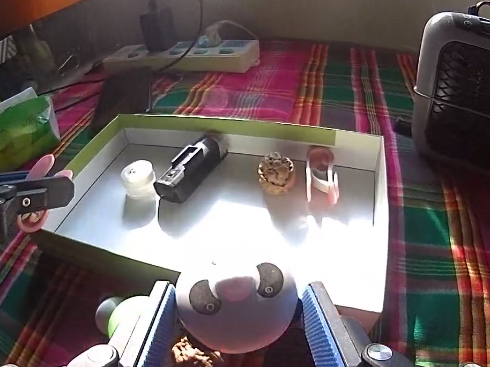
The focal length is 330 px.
width of the grey panda-faced toy near (233, 305) in scene:
4.2 centimeters
camera depth of the grey panda-faced toy near (233, 305):
10.8 centimeters
the box near (144, 242) camera depth:
22.7 centimeters
